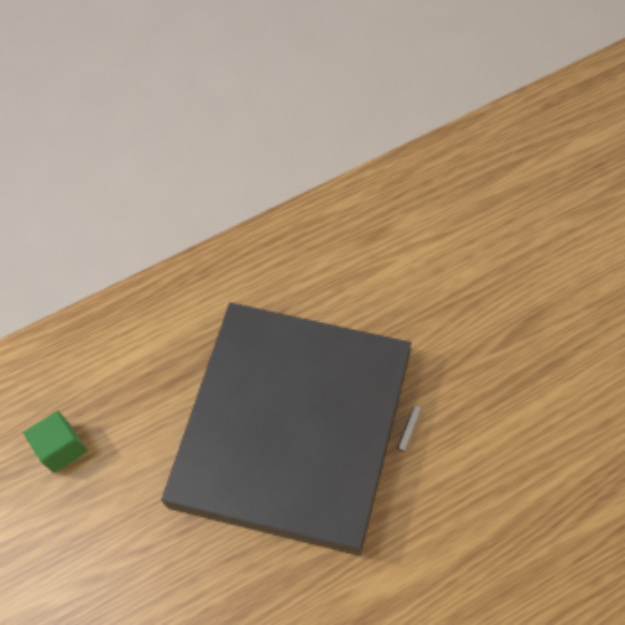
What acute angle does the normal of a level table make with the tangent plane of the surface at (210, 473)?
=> 90°
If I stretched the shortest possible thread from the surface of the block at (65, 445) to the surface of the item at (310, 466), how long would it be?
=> 7.6 cm
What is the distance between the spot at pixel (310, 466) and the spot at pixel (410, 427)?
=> 8.8 cm
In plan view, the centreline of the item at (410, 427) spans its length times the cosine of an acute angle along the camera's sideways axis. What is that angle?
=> 67°
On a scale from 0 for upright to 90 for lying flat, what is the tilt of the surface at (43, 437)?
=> 90°
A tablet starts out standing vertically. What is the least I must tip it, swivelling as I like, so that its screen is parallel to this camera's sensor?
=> 62°
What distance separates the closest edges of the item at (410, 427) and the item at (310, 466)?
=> 0.7 cm
